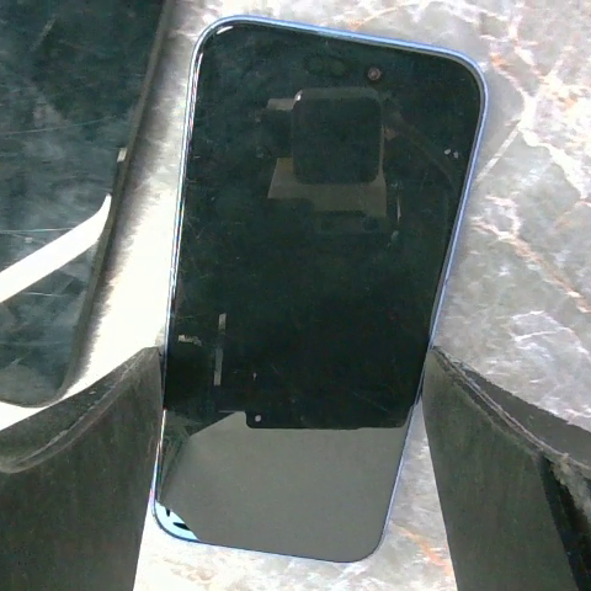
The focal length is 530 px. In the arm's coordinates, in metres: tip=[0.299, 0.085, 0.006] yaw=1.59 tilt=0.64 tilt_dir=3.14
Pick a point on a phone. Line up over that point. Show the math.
Phone: at (323, 222)
Where the gripper would land: (294, 357)
Offset right in the image ≈ 0.008 m
Offset up in the image ≈ 0.038 m
Image right, in the arm's axes = (cos(yaw), sin(yaw)) = (cos(1.59), sin(1.59)) = (-0.019, 1.000)
Image up, in the arm's axes = (-sin(yaw), cos(yaw)) = (-1.000, -0.019)
Move = offset right · image right + offset up · image up = 0.008 · (-0.019, 1.000) + 0.038 · (-1.000, -0.019) = (-0.038, 0.007) m
Target = tip + move = (0.299, 0.085) + (-0.038, 0.007) = (0.261, 0.092) m
Distance to move = √((-0.038)² + 0.007²) = 0.039 m
Lined up before the move (within 0.02 m)? 0.039 ≥ 0.02, so no
